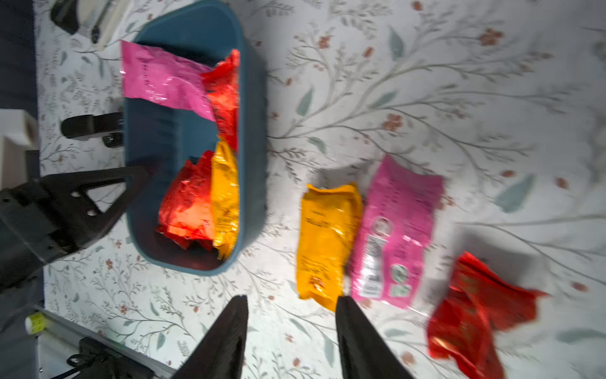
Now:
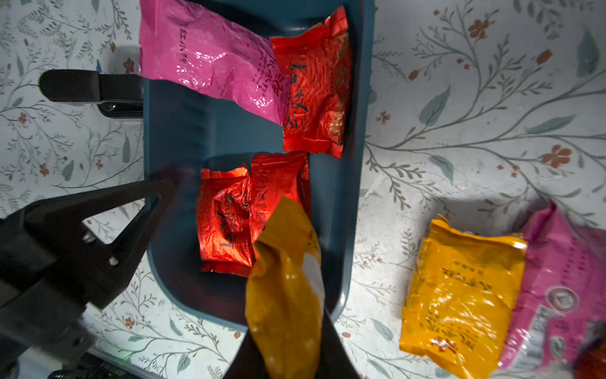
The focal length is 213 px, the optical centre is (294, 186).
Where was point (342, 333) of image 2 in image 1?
[268, 297]
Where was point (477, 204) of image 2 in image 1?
[346, 169]
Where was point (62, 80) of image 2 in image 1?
[72, 124]
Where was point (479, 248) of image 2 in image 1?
[327, 197]
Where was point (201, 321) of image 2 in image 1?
[170, 300]
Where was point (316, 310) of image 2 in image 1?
on the gripper
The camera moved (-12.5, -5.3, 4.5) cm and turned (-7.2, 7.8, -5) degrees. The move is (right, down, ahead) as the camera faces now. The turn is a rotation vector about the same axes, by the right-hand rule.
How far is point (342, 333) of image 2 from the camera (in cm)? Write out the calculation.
Same point in image 1: (268, 297)
Lens distortion: small, but non-square pixels can throw off triangulation
Depth by eye ≈ 21.6 cm
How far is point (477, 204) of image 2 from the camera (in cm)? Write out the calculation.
Same point in image 1: (346, 169)
Lens distortion: small
With the camera's turn undone = (346, 169) rotated by (7.2, -7.8, 5) degrees = (319, 146)
Shift in x = 319 - 477 = -158 px
Pixels from centre = 319 - 294 = 25 px
Depth = (focal length · move right - pixels from centre · move ahead) / shift = (213 · (-12.5) - 25 · 4.5) / (-158) = (-2662.5 - 112.5) / (-158) = -2775 / (-158) = 17.6 cm
